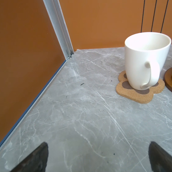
Aligning the TCP with the tan paw coaster at [138, 94] requires a shift to the right.
The approach-axis offset between the TCP and the tan paw coaster at [138, 94] is 0.151 m.
